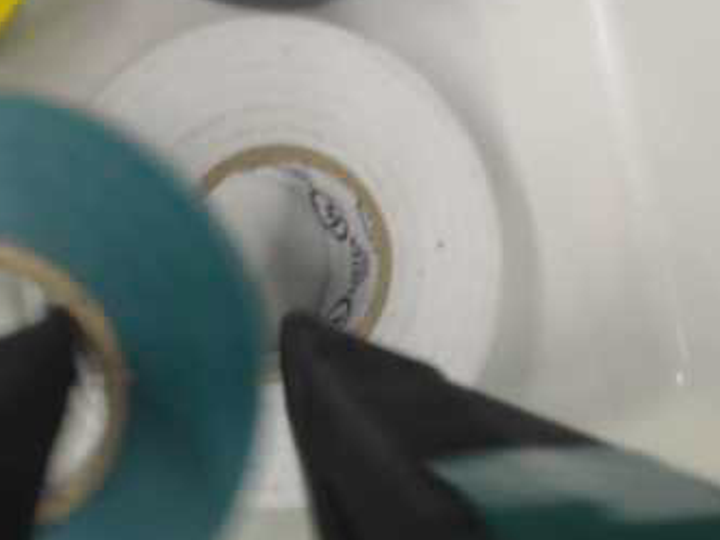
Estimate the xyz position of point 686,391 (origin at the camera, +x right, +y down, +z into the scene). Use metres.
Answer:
(0.059, 0.022, 0.264)

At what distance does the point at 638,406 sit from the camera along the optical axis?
261mm

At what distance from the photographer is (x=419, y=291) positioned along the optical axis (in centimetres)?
22.6

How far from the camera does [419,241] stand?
0.741ft

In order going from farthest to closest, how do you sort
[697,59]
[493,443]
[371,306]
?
[697,59] → [371,306] → [493,443]

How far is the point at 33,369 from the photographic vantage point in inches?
5.17

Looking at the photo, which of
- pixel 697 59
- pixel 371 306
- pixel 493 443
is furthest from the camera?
pixel 697 59

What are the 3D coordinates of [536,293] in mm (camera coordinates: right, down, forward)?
(31, 4, 254)

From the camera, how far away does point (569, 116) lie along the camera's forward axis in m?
0.26

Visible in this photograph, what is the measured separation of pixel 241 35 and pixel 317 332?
84 mm

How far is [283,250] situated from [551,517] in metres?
0.14

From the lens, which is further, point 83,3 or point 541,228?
point 541,228

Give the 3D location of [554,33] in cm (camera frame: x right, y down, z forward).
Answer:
(3.5, -4.2, 25.7)

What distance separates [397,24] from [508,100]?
0.97 inches

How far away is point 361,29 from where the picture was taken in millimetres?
242

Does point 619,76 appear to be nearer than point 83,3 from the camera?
No

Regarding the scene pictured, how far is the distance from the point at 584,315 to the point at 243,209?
0.07m

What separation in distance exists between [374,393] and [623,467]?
2.6cm

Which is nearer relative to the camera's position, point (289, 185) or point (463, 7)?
point (289, 185)

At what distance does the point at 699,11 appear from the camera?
0.24 metres

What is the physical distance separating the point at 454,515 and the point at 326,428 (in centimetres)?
4.5

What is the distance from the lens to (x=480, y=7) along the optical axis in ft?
0.82

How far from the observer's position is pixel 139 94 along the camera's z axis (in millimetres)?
211
